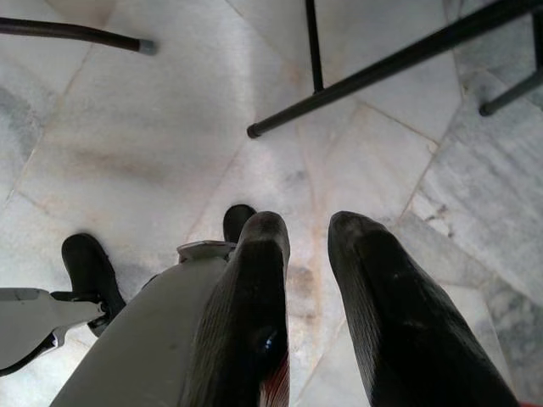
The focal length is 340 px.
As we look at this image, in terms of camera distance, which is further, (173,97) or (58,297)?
(173,97)

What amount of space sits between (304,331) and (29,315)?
1.446ft

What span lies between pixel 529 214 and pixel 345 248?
0.757 m

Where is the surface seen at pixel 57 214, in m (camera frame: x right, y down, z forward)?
(-0.396, 0.027, 0.629)

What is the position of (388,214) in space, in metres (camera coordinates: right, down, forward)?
(0.220, 0.029, 0.649)

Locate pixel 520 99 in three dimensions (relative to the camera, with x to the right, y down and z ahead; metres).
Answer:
(0.475, -0.191, 0.652)

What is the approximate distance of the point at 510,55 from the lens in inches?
25.38

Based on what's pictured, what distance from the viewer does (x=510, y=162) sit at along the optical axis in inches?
25.86

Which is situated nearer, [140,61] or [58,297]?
[58,297]

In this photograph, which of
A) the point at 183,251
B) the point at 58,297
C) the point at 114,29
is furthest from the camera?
the point at 114,29

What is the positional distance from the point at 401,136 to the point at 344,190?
148mm

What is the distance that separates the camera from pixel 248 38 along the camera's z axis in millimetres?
628

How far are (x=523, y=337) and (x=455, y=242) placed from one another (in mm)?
236

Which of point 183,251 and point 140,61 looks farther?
point 140,61

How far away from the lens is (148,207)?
0.632 metres

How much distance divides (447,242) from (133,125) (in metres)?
0.633

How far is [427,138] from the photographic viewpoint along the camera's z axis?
2.124 ft

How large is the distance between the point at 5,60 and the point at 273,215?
2.500ft

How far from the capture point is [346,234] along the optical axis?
0.083 metres

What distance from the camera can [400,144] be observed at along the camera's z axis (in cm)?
64.5

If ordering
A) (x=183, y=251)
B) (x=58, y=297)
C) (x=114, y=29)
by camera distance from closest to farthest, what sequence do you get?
(x=183, y=251) < (x=58, y=297) < (x=114, y=29)

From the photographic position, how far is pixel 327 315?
65.0 centimetres

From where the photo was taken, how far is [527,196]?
26.00 inches
